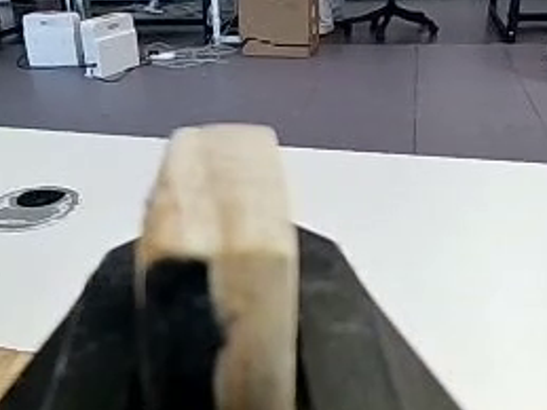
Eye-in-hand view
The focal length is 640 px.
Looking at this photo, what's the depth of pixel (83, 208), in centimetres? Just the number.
35.3

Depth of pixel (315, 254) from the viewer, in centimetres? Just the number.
7.7

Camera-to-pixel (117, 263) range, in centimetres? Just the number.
7.6

